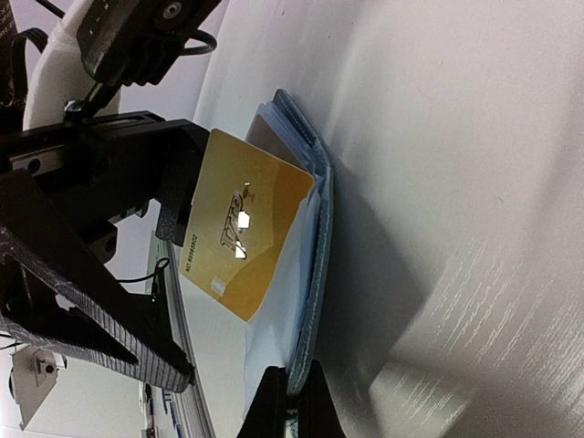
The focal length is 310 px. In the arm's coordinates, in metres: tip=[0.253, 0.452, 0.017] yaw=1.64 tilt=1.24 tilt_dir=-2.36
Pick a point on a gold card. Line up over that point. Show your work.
Gold card: at (250, 193)
Where the gripper would land: (283, 379)
Gap right in the picture ~ -0.022 m
Gap up in the picture ~ 0.074 m
Picture right, in the arm's axes = (cos(yaw), sin(yaw)) = (cos(1.64), sin(1.64)) = (-0.069, 0.998)
Picture up, in the arm's axes = (-sin(yaw), cos(yaw)) = (-0.998, -0.069)
Move = gap right * picture right + gap up * picture up = -0.022 * (-0.069, 0.998) + 0.074 * (-0.998, -0.069) = (-0.072, -0.027) m
Goal = tip + move = (0.253, 0.452) + (-0.072, -0.027) = (0.181, 0.425) m
Length of the move = sqrt((-0.072)**2 + (-0.027)**2) = 0.077 m
Lined up before moving (within 0.02 m)? 0.077 >= 0.02, so no
